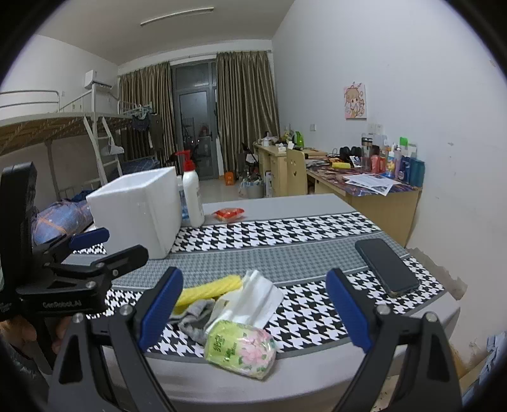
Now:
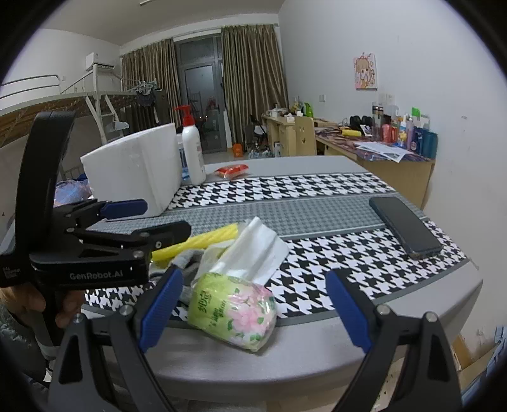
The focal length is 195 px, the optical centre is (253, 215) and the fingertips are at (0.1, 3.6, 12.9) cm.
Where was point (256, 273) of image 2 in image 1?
[257, 317]
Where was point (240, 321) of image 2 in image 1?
[248, 357]
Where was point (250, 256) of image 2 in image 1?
[251, 304]
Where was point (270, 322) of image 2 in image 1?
[271, 357]
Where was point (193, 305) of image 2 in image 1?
[209, 346]
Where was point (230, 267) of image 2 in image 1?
[236, 313]
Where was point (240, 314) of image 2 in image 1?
[248, 352]
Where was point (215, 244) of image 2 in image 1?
[223, 295]
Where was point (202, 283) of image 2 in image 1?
[216, 329]
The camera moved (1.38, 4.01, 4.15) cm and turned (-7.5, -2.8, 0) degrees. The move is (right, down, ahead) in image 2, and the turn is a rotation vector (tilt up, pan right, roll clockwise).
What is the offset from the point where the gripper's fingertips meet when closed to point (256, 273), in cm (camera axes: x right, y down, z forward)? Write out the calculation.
In image 1: (257, 317)
Lens distortion: too large to triangulate
Estimated depth ~ 20.3 cm
Right of the camera ~ 0.3 cm
Down from the camera ~ 6.2 cm
Offset = (right, down, depth) - fingertips = (0.3, 6.2, 20.3) - (0.1, 3.6, 12.9) = (0.2, 2.6, 7.4) cm
Is that point where the fingertips would close? no
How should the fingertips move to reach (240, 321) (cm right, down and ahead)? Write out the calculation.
In image 1: (248, 357)
Lens distortion: large, but it mostly cancels out here
Without the rotation = (248, 357) rotated by (7.5, 2.8, 0) degrees = (258, 321)
Parallax in x = 258 - 240 = 18 px
Pixels from centre = 258 - 253 = 5 px
Depth = (focal length * move right - pixels from centre * move ahead) / parallax = (195 * 1.38 - 5 * 4.15) / 18 = (269.1 - 20.75) / 18 = 248.35 / 18 = 13.8 cm
Right of the camera ~ -1.1 cm
Down from the camera ~ 8.4 cm
Offset = (right, down, depth) - fingertips = (-1.1, 8.4, 13.8) - (0.1, 3.6, 12.9) = (-1.2, 4.8, 0.9) cm
Is that point where the fingertips would close? no
